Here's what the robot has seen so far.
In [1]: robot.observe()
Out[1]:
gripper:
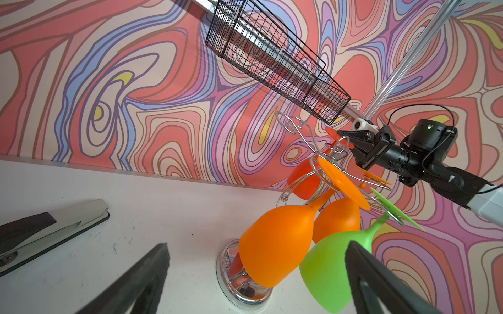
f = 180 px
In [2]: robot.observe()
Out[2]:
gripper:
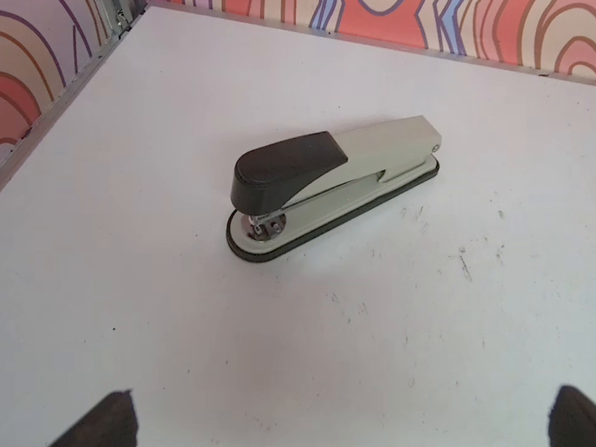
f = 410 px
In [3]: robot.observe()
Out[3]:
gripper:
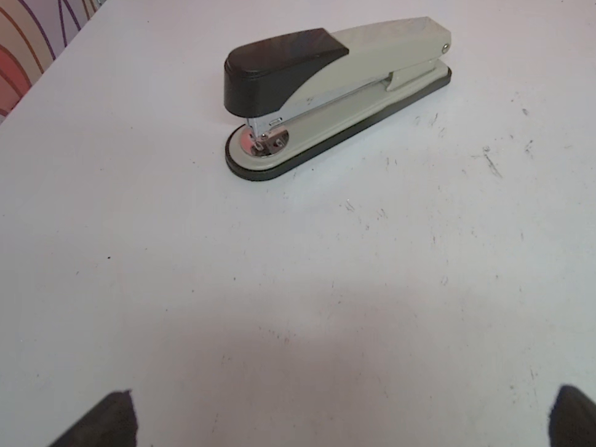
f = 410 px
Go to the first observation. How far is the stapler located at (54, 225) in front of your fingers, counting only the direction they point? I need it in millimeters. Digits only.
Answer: 145
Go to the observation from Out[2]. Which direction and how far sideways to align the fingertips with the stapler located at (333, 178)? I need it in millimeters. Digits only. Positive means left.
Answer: -3
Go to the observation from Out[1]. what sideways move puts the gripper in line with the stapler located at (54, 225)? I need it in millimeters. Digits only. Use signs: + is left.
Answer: 315
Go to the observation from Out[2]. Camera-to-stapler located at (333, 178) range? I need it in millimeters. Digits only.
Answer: 244
